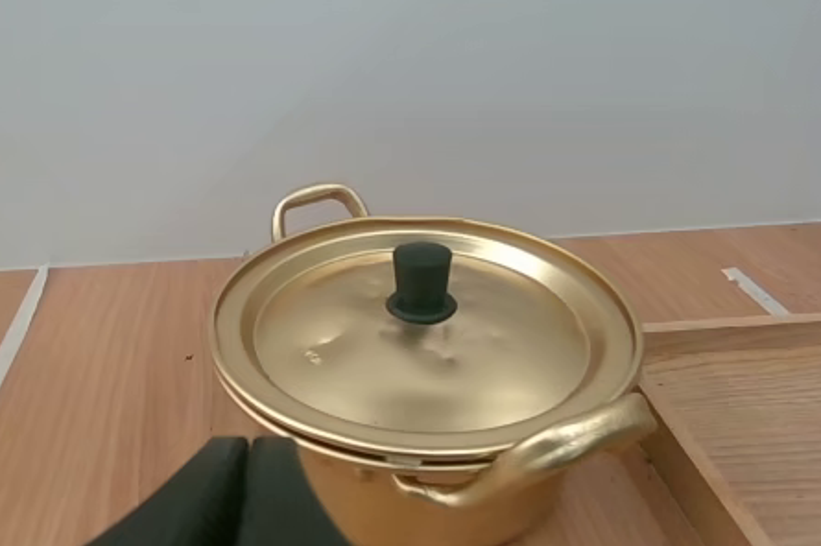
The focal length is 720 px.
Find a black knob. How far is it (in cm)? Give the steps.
Position in the image: (421, 283)
Opposite edges: (421, 242), (421, 323)
Apparent span = 323 - 242 = 81 px
Real span ≈ 3.2 cm
Depth = focal length × real span / apparent span = 720 × 3.2 / 81 = 28.4 cm
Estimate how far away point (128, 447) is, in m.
0.333
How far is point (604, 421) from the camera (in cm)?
20.0
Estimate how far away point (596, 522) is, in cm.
28.6
